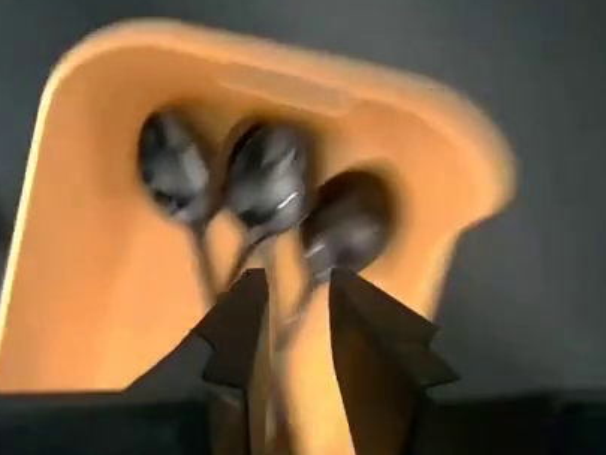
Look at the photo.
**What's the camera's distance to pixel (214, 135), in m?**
0.213 meters

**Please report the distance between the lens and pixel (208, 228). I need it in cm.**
22.3 centimeters

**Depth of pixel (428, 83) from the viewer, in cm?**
21.6 centimeters

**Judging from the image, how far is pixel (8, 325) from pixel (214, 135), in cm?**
11.1 centimeters

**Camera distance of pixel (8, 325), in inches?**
5.9 inches

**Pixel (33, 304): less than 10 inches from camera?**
yes

